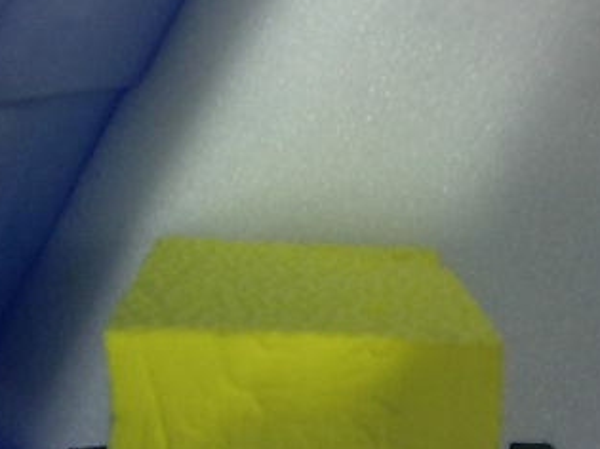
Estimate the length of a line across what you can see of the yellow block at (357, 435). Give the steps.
Physical size ≈ 5.6 cm
Opposite edges: (111, 430), (499, 439)
Size in the image = √((499 − 111)² + (439 − 430)²) = 388 px
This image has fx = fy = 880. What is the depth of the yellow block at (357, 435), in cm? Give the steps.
Distance from the camera = focal length × physical size / size in the image = 880 × 5.6 / 388 = 12.7 cm
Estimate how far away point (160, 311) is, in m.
0.138
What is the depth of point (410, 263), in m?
0.176
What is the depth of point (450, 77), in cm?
18.1
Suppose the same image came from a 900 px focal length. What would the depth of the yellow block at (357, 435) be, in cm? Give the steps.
Distance from the camera = focal length × physical size / size in the image = 900 × 5.6 / 388 = 13.0 cm
